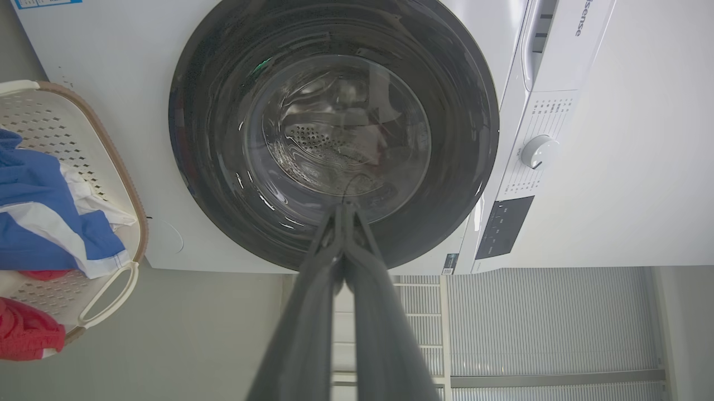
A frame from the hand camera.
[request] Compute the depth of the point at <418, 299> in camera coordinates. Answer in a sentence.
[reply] The depth is 182.3 cm.
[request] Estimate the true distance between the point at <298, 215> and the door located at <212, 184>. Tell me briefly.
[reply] Around 16.1 cm.
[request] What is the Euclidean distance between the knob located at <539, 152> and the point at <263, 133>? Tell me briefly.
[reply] Just about 46.5 cm.
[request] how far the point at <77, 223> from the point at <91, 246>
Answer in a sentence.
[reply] My estimate is 5.1 cm.
